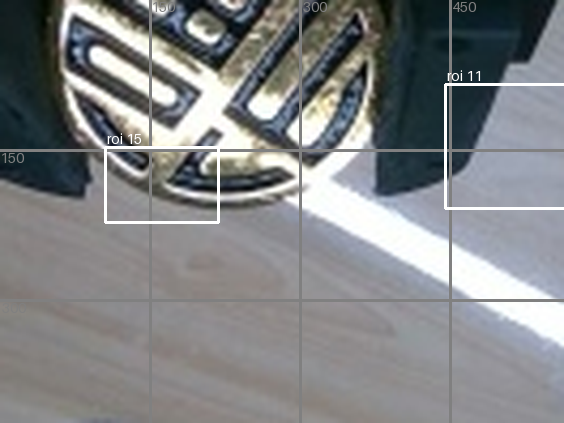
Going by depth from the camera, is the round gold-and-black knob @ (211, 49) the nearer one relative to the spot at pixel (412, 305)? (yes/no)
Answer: Yes
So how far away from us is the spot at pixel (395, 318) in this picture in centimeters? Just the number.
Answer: 27.7
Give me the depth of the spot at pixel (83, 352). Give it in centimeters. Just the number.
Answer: 28.6
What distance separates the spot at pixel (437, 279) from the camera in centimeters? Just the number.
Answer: 26.8
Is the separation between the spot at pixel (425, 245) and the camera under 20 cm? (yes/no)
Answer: No
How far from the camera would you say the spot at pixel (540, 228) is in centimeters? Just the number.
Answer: 25.7
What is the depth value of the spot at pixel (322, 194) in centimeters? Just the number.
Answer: 24.9
